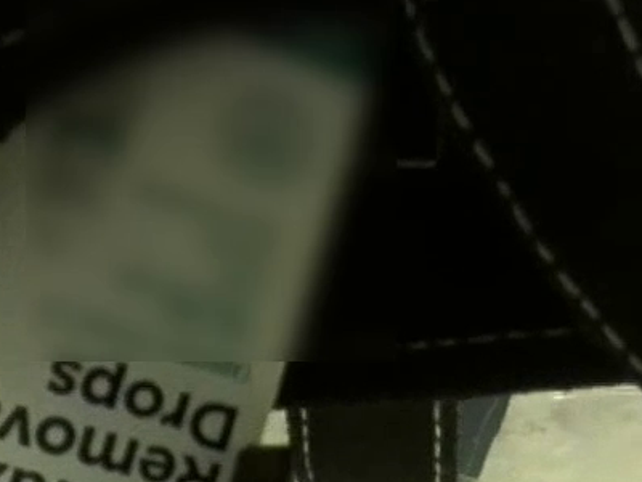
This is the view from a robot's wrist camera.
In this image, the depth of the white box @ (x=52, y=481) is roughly 14.6 cm.
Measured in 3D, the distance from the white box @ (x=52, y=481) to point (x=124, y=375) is 1.6 cm.
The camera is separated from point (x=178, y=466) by 14.8 cm.
